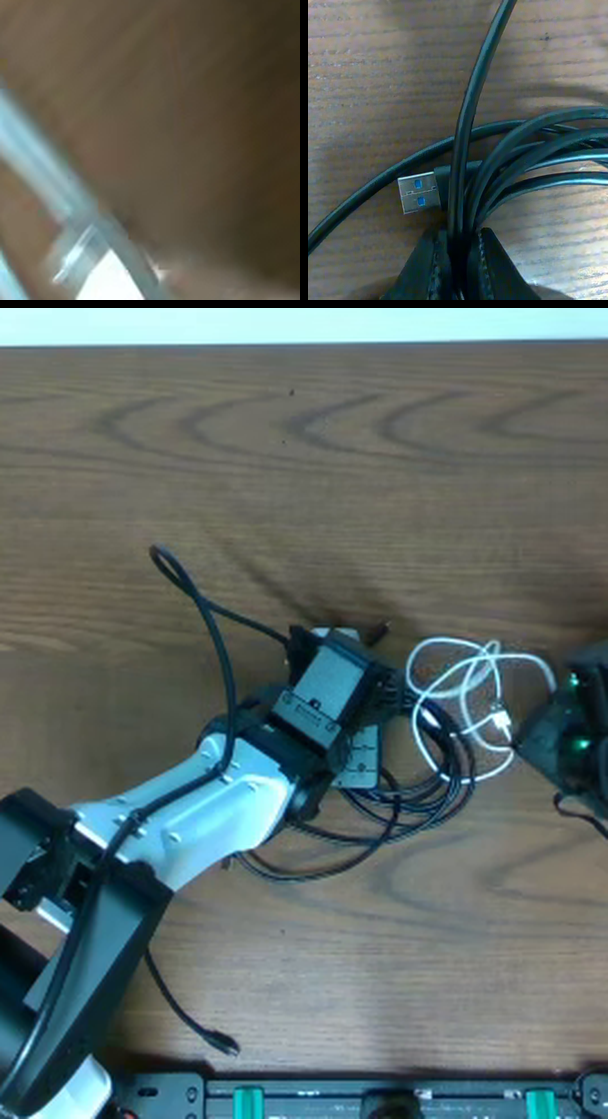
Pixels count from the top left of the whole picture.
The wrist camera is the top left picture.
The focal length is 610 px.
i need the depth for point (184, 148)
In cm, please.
13 cm
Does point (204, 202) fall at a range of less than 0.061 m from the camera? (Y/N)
N
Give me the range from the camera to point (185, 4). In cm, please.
13 cm
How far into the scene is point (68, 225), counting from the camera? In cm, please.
15 cm
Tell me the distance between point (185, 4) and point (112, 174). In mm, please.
42 mm
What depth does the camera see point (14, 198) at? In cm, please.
16 cm
